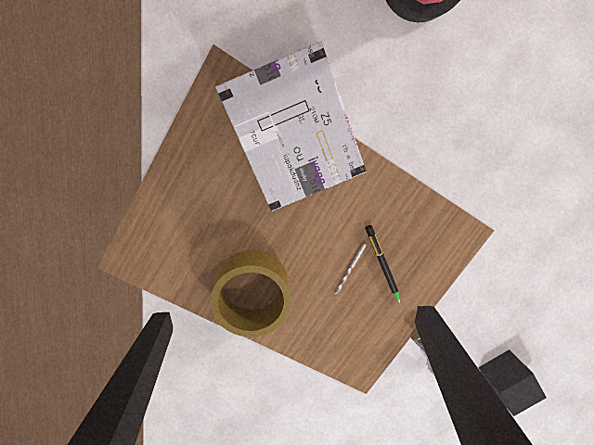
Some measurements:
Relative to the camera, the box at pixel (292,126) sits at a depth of 36.4 centimeters.
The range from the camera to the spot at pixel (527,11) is 40.1 centimeters.
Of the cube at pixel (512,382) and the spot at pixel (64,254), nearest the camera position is the cube at pixel (512,382).
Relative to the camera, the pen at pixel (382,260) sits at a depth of 46.3 centimeters.
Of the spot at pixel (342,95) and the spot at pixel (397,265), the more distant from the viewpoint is the spot at pixel (397,265).
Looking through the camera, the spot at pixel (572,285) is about 51.3 centimeters away.
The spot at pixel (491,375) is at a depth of 51.9 centimeters.
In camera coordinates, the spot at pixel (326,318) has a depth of 49.2 centimeters.
